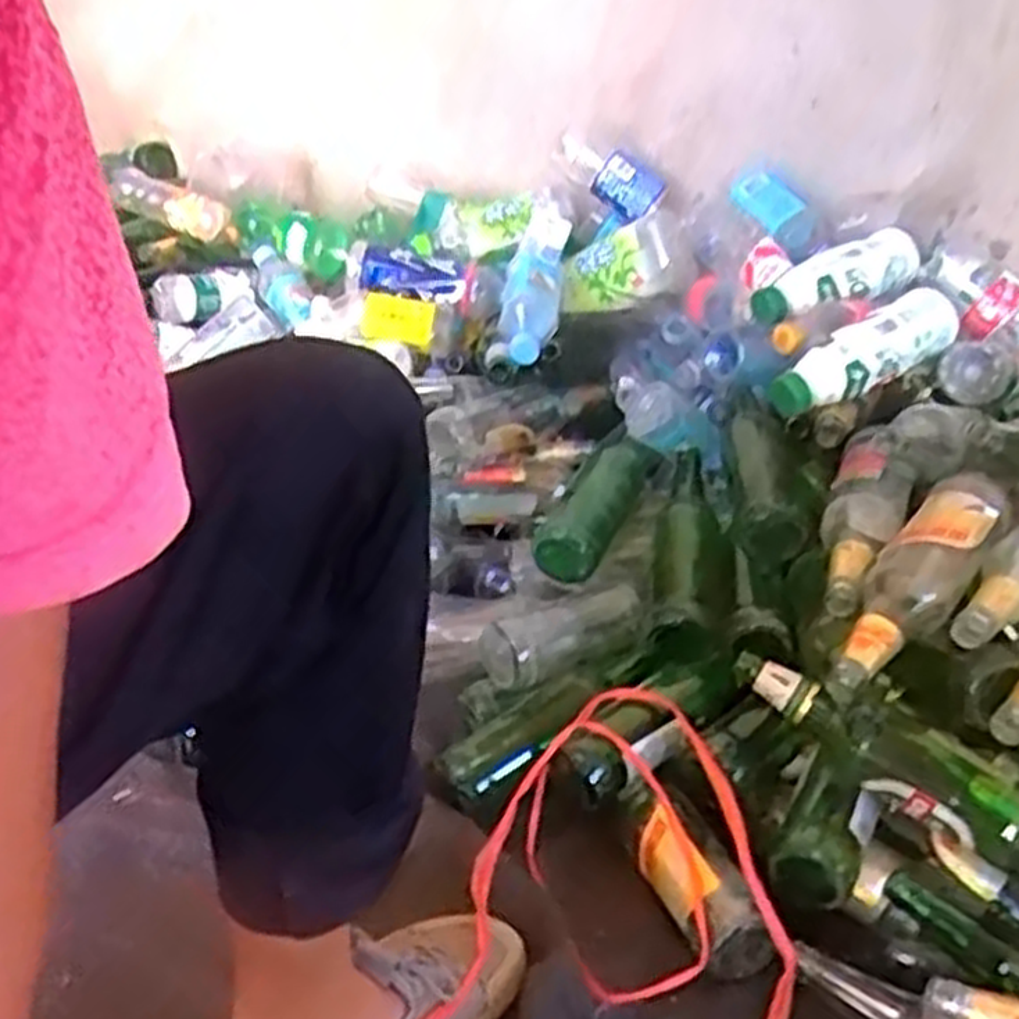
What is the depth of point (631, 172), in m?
1.301
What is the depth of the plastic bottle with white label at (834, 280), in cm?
113.4
